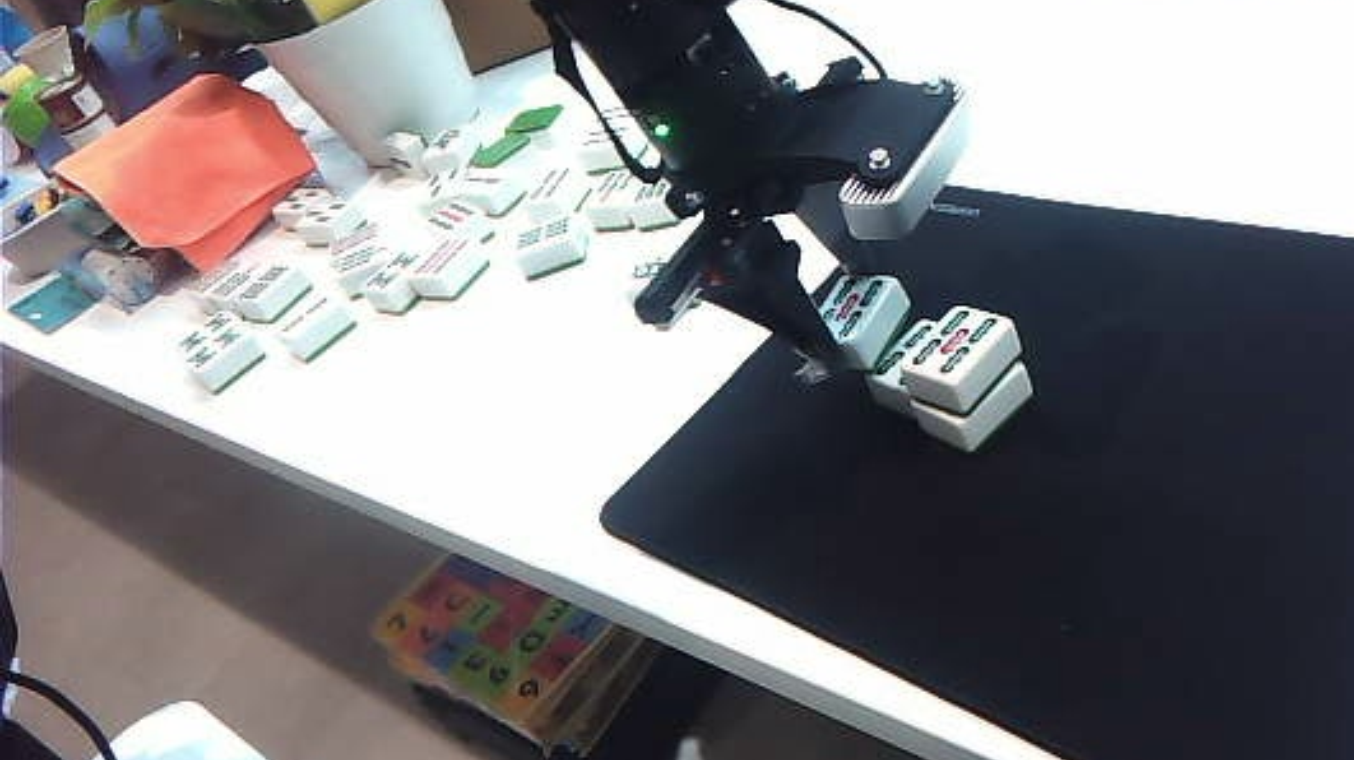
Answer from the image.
Do you know how wide the orange cloth at 192,159 is? Answer: Roughly 15.5 cm.
What's the 3D distance the plant pot at 399,52 to the orange cloth at 192,159? Answer: Roughly 19.0 cm.
Camera-to-orange cloth at 192,159 range? Answer: Roughly 93.9 cm.
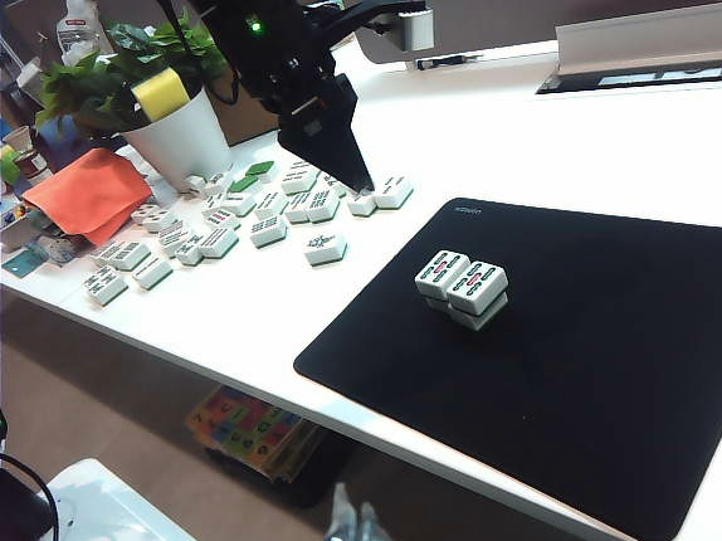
Do you know how wide the orange sheet at 88,194 is? Answer: Roughly 15.8 cm.
What's the 3D distance the white plant pot at 191,137 to the orange sheet at 88,194? Answer: Roughly 19.1 cm.
Camera-to-white plant pot at 191,137 range? Answer: Roughly 92.0 cm.
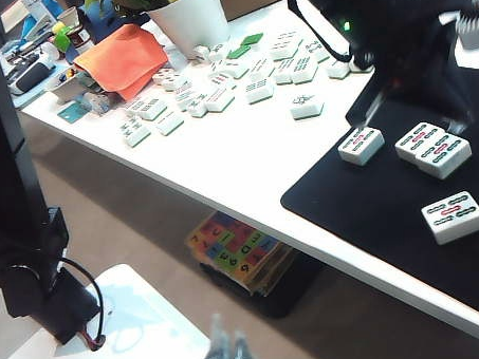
What's the 3D distance the orange cloth at 127,57 to the potted plant at 195,22? Answer: Roughly 16.5 cm.
Camera-to-orange cloth at 127,57 range? Answer: Roughly 100.5 cm.
